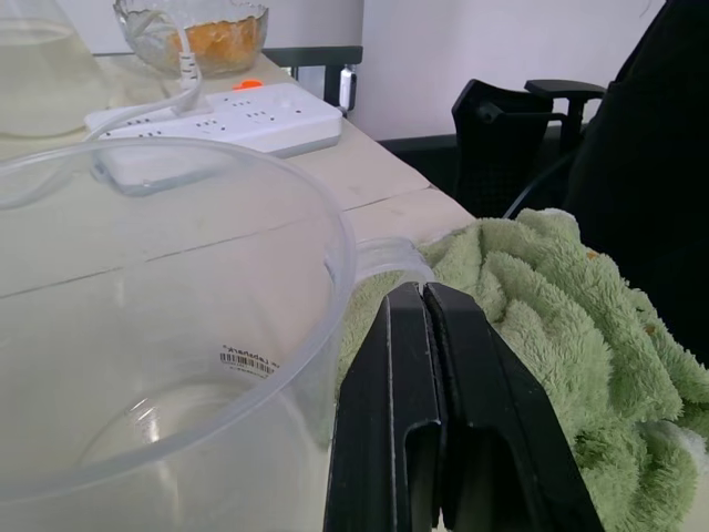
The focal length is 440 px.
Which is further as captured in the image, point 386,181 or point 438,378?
point 386,181

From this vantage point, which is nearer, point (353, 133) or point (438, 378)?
point (438, 378)

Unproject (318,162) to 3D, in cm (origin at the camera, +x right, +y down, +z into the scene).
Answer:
(-2.5, -8.5, 34.3)

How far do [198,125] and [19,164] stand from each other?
21.1cm

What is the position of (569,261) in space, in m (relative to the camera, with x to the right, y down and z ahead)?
(0.090, -0.004, 0.178)

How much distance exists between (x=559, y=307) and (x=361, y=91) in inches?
29.95

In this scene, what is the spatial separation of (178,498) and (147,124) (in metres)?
0.301

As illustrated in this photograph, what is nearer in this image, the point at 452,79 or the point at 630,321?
the point at 630,321

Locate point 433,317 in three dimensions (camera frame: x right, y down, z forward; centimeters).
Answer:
(1.5, 0.8, 7.8)

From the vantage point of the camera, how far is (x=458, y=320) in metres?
0.074

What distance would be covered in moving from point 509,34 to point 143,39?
2.151 ft

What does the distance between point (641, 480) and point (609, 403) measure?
0.027 meters

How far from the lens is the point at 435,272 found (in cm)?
20.2

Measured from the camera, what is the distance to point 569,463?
0.056 metres

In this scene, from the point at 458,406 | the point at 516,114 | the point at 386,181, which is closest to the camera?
the point at 458,406

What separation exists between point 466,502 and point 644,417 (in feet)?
0.455

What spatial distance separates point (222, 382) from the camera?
0.564 ft

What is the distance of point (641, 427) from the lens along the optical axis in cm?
16.6

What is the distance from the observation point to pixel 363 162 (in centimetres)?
34.8

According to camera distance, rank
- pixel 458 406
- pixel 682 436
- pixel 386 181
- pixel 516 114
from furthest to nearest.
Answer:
1. pixel 516 114
2. pixel 386 181
3. pixel 682 436
4. pixel 458 406

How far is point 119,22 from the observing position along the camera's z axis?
17.60 inches

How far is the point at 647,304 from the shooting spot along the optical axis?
0.602 feet

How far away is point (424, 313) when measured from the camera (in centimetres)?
7.8
